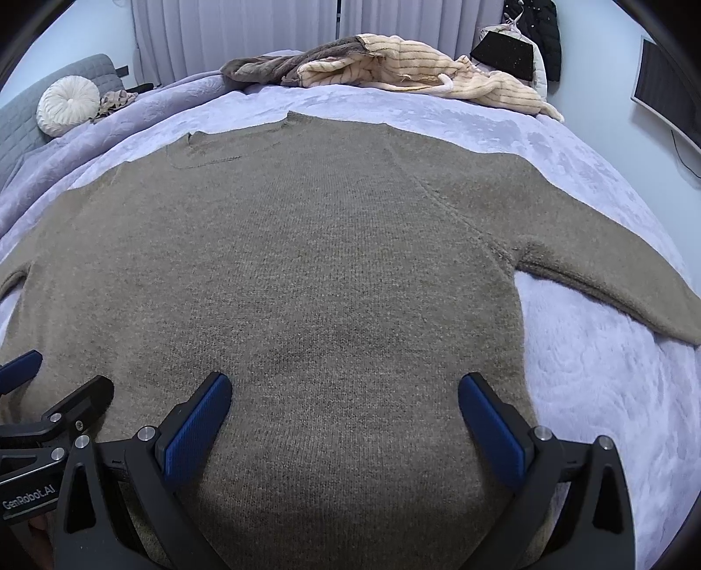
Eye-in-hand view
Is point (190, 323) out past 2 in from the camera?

Yes

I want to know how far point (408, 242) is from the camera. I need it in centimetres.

13.2 cm

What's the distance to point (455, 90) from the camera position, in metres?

0.386 m

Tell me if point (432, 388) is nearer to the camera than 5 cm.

No

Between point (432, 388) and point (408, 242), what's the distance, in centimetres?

7.4 cm

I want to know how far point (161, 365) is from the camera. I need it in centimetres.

9.2 cm

